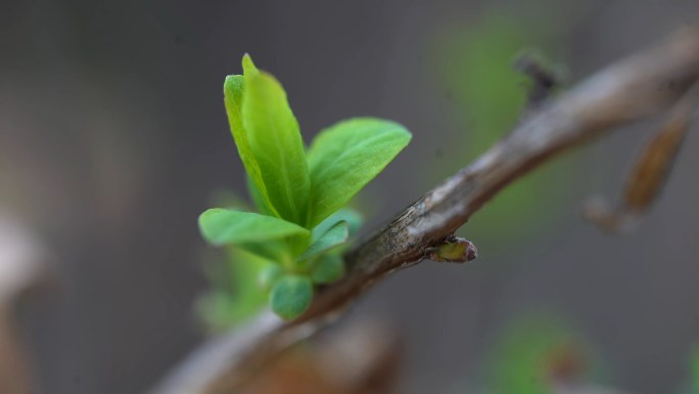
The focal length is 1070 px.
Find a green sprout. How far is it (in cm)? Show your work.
Location: (295, 187)
Edges: (279, 83), (291, 318)
Apparent size = sqrt((291 - 279)^2 + (318 - 83)^2) = 235 px
Actual size: about 2.6 cm
Depth = focal length * actual size / apparent size = 1070 * 2.6 / 235 = 11.8 cm
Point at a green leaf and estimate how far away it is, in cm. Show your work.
Location: (276, 146)
Edges: (255, 73), (296, 222)
Apparent size = sqrt((296 - 255)^2 + (222 - 73)^2) = 155 px
Actual size: about 1.7 cm
Depth = focal length * actual size / apparent size = 1070 * 1.7 / 155 = 11.7 cm
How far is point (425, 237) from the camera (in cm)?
11.4
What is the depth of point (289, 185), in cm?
11.9
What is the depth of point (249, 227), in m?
0.108
